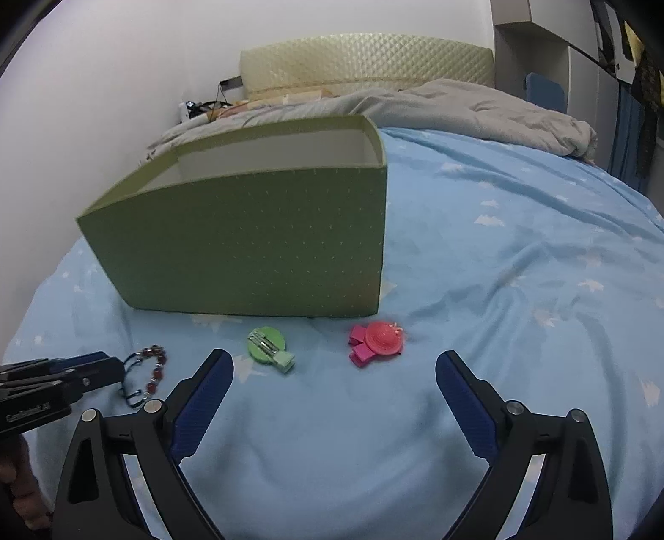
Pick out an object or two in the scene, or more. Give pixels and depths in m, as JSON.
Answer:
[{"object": "box", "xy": [258, 238], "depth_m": 0.144}, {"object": "green hair clip", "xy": [268, 345], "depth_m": 0.157}, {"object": "grey duvet", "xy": [440, 111], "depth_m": 0.568}, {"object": "padded headboard", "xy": [363, 60], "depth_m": 1.277}, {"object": "pink hat-shaped clip", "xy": [378, 338], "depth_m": 0.156}]

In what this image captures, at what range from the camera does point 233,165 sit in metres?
0.285

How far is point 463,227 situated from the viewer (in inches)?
9.78

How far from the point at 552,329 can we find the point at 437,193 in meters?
0.226

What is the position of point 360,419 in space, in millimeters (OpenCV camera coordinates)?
(15, 80, 124)

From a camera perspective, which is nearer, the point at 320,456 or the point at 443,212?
the point at 320,456

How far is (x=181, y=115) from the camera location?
4.219ft

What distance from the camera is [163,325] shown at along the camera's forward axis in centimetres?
18.8

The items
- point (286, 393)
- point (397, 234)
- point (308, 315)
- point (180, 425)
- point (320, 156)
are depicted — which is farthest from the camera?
point (320, 156)

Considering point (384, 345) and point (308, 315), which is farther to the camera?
point (308, 315)

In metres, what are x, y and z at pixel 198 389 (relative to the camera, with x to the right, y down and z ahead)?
(-0.048, 0.042, 0.077)

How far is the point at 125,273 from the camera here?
0.563 feet

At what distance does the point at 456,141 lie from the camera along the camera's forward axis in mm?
515

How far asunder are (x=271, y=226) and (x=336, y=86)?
173.1 cm

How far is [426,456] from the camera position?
10.0 cm

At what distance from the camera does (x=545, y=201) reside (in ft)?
0.944

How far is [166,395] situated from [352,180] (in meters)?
0.179

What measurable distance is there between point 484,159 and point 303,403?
0.508 meters
